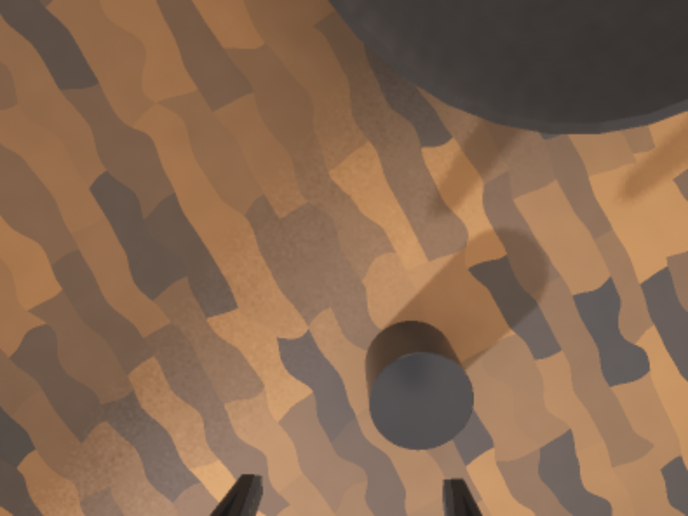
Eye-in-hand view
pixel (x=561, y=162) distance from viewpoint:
8.0 inches
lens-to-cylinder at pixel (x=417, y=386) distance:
7.3 inches
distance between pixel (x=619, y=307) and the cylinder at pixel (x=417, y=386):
3.6 inches
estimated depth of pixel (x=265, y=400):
8.7 inches
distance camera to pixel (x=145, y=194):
8.1 inches
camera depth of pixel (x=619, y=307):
8.5 inches
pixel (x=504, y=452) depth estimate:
8.9 inches
